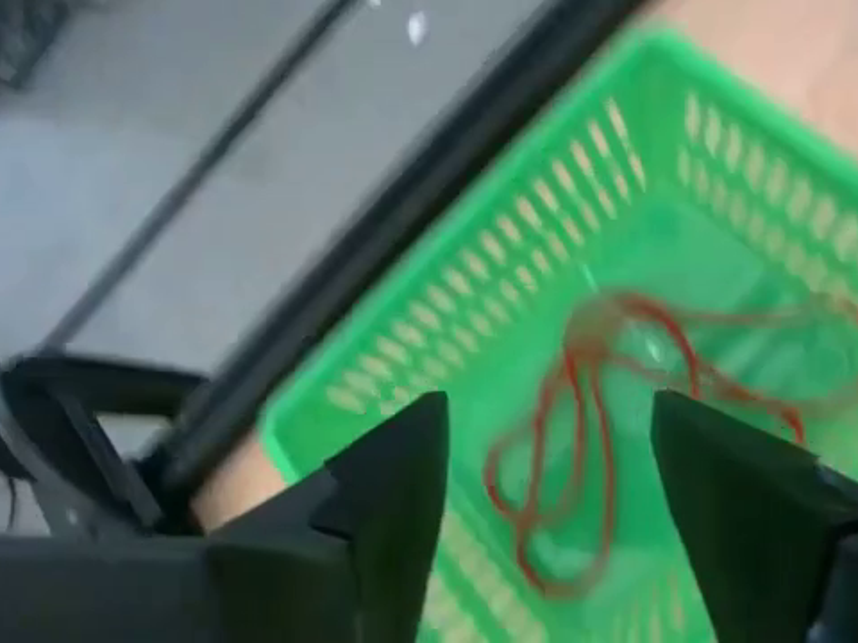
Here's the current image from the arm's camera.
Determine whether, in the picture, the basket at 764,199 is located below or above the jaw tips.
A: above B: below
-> A
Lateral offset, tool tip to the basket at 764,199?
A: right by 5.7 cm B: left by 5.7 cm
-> A
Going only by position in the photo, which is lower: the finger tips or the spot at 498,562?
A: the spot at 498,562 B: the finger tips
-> A
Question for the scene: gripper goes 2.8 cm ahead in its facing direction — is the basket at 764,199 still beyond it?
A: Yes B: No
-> A
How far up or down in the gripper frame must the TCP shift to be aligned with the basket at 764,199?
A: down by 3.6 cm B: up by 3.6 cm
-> B
